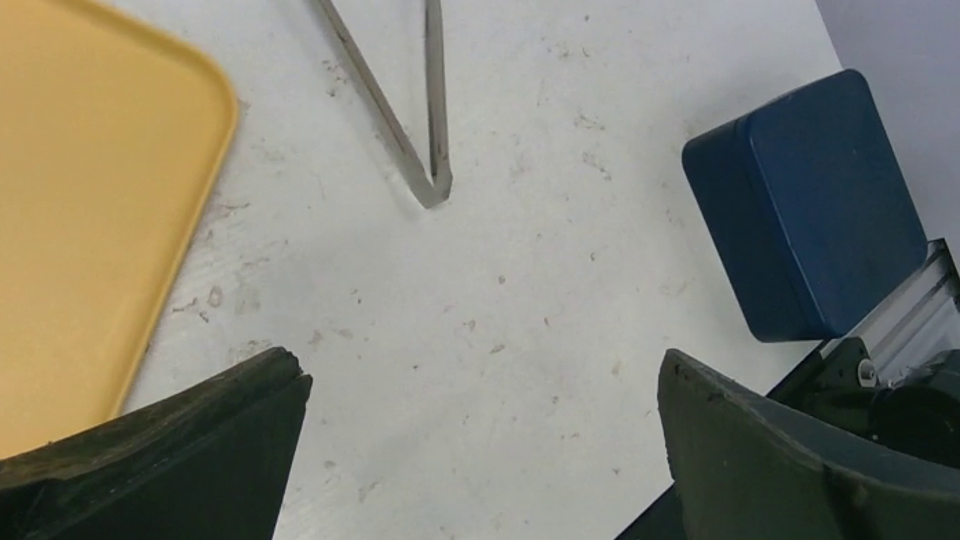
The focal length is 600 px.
How far should the end effector advance along its axis to be level with the dark blue box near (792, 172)? I need it in mm. Roughly is fine. -> 275 mm
sideways offset the dark blue box vs gripper
I need it in mm. Roughly is fine. -> Right by 227 mm
